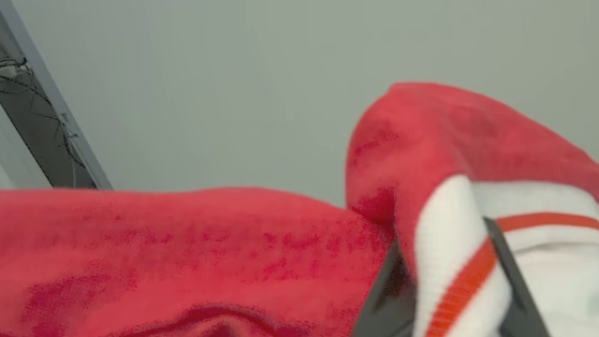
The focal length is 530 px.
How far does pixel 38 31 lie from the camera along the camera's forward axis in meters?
0.681

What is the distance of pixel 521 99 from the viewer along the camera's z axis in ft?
1.644

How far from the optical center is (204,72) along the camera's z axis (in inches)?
26.32

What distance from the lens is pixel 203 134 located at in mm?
719

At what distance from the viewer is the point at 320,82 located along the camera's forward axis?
60.3cm

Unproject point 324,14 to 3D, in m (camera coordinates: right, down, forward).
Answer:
(0.028, -0.158, 0.561)

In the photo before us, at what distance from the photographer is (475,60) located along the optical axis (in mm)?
508

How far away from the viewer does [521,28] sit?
18.55 inches

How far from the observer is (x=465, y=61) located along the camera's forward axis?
20.17 inches

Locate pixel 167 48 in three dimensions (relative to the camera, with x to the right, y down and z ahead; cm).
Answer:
(-14.6, -13.8, 67.5)

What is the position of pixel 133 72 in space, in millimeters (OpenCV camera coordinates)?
(-196, -116, 718)

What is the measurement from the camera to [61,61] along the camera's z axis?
699 mm
